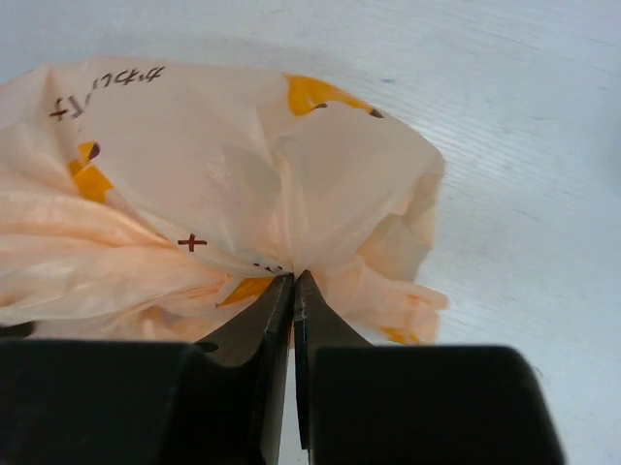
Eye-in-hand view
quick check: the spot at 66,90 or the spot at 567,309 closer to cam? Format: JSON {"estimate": "spot at 66,90"}
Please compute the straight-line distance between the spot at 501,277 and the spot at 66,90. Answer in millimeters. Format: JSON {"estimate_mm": 283}
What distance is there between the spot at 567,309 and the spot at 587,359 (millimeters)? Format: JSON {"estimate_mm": 40}
